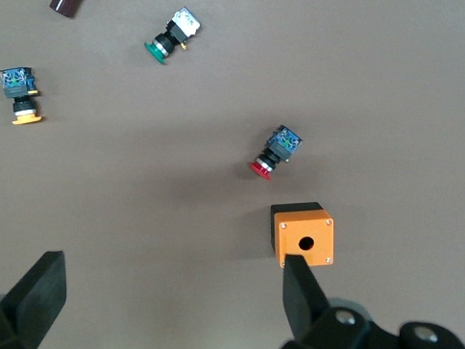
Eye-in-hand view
sideways alignment to the orange box seen at 303,226 = 0.156 m to the right
the red cap seen at 256,167 along-axis offset from fingertips = 0.381 m
required lateral move for the red cap seen at 256,167 = right
